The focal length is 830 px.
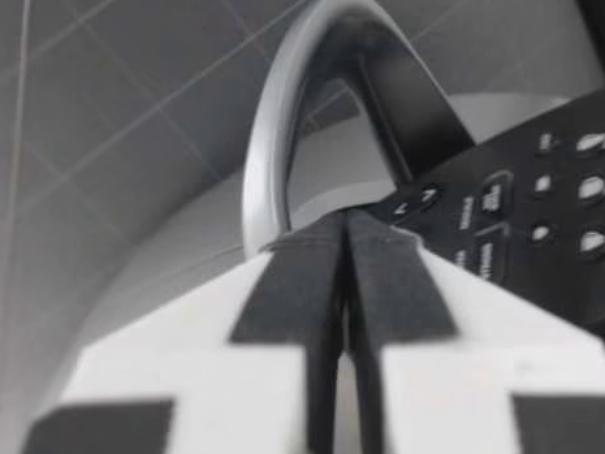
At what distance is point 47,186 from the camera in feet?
1.241

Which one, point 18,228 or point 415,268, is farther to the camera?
point 18,228

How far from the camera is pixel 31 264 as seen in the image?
1.293ft

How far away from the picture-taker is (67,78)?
357 millimetres

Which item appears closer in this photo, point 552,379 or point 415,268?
point 552,379

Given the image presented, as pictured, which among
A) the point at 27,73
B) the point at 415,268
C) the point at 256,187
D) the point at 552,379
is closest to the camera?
the point at 552,379

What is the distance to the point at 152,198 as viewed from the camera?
39.7 cm

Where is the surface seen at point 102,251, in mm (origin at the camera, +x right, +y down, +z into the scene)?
(-95, 12, 402)

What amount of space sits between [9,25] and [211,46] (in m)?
0.082

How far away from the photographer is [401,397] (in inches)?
2.42

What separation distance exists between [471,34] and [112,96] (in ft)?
0.551

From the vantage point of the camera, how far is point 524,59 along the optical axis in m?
0.400

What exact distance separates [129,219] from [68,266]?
1.44 inches

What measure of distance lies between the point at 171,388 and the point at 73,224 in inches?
13.46

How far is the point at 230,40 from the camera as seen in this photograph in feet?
1.202

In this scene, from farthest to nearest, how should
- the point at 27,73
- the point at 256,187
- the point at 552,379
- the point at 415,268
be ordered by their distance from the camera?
the point at 27,73, the point at 256,187, the point at 415,268, the point at 552,379

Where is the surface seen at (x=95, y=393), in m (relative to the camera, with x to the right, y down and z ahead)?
(-0.015, 0.012, 0.063)

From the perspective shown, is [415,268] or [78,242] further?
[78,242]

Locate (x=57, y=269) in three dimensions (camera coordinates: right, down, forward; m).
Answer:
(-0.115, 0.020, 0.400)

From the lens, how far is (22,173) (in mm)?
372

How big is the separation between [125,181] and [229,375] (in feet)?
1.095

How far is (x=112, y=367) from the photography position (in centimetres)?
6.7

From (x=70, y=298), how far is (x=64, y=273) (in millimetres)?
14
